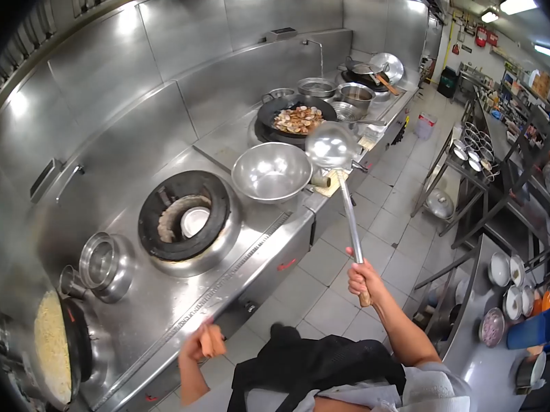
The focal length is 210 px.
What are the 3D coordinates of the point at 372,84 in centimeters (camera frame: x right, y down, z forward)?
(89.9, -115.6, 160.7)

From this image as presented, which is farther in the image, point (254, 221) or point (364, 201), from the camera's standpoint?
point (364, 201)

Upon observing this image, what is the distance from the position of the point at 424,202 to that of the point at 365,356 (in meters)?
1.812

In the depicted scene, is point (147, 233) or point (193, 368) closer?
point (193, 368)

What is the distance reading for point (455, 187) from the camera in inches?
67.52

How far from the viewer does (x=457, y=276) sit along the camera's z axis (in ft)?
2.883

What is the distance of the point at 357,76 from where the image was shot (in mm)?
1656

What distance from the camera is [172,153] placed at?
1.287m

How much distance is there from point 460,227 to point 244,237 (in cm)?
210.3

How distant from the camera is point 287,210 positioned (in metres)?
1.011

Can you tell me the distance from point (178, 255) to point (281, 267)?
1.612ft

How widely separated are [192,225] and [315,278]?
0.979m

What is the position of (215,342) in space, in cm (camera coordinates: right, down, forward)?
(-17.4, 38.7, 49.6)

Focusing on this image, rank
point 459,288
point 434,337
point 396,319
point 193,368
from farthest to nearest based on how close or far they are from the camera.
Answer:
point 459,288, point 434,337, point 193,368, point 396,319

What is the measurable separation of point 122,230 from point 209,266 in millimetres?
641

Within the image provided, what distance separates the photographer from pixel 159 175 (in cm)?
128.5

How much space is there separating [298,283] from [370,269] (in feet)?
3.432

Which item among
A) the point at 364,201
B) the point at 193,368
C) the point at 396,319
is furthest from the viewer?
the point at 364,201

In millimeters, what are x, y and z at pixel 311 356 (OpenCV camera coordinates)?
(53, 234, 266)

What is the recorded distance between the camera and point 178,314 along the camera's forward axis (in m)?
0.790

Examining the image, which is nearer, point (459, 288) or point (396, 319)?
point (396, 319)

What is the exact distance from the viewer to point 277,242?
88.1 cm

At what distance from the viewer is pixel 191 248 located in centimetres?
80.8
